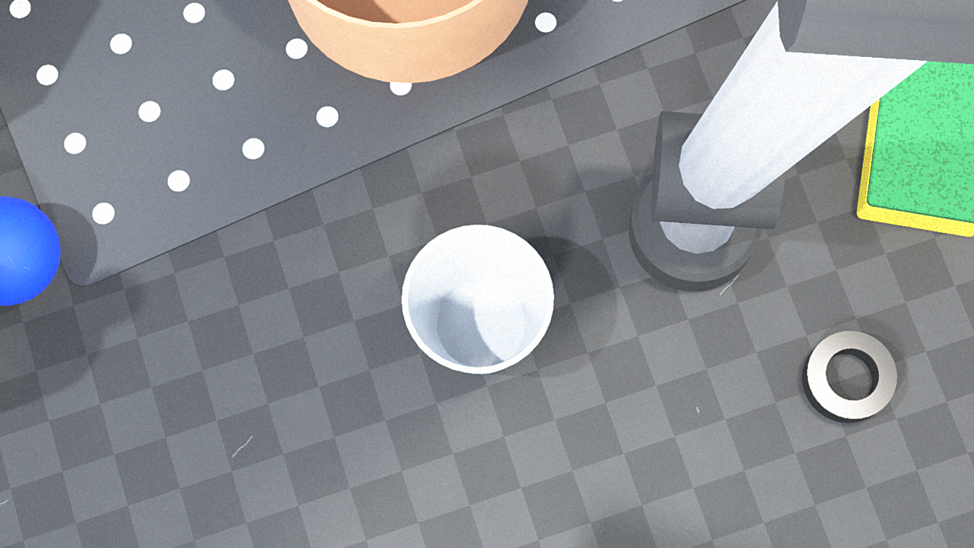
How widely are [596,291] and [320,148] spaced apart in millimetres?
199

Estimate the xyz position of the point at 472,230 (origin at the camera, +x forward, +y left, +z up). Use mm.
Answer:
(863, 8, 25)

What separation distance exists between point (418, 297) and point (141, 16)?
28.1 cm

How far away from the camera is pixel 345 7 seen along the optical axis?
0.973 meters

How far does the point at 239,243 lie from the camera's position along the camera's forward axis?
94.3 cm

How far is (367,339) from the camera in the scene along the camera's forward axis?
0.927 meters

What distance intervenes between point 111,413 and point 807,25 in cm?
66.1

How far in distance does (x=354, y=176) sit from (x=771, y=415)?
302 mm

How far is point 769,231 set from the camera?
0.938 meters

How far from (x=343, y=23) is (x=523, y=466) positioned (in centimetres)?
28.7

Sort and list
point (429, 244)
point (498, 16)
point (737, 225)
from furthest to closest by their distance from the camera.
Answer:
point (498, 16)
point (429, 244)
point (737, 225)

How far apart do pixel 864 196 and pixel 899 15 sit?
0.591 meters

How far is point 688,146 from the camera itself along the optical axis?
0.744m

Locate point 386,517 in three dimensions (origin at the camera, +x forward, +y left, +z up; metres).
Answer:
(0.900, 0.061, -0.147)

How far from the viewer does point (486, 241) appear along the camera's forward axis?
0.876 metres

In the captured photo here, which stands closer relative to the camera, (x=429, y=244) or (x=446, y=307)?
(x=429, y=244)

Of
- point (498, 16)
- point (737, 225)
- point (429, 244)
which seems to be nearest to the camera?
point (737, 225)

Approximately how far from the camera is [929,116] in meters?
0.917

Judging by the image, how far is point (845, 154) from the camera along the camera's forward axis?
94.9 cm

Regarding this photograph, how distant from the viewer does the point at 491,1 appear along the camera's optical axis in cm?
88.7

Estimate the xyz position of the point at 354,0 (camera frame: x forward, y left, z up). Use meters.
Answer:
(0.974, 0.086, 0.179)

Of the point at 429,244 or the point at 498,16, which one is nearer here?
the point at 429,244

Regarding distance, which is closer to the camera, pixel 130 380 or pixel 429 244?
pixel 429 244
